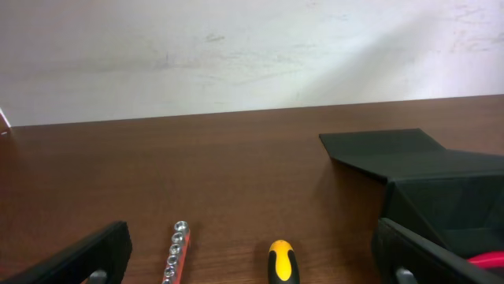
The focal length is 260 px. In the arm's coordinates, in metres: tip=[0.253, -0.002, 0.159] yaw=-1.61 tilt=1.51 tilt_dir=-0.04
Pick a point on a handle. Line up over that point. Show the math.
Handle: pixel (282, 264)
Going straight down, the gripper lands: below the picture
Error right in the picture ≈ 0.022 m
Error up in the picture ≈ 0.082 m
Picture right, in the arm's axes = (cos(yaw), sin(yaw)) = (cos(-1.61), sin(-1.61)) = (-0.039, -0.999)
Picture up, in the arm's axes = (-sin(yaw), cos(yaw)) = (0.999, -0.039)
Move = error right · picture right + error up · picture up = 0.022 · (-0.039, -0.999) + 0.082 · (0.999, -0.039) = (0.081, -0.025) m
New position = tip + move = (0.253, -0.002) + (0.081, -0.025) = (0.334, -0.027) m
Length of the move = √(0.081² + (-0.025)²) = 0.085 m
Lined up to begin with (within 0.02 m)? 0.085 ≥ 0.02, so no
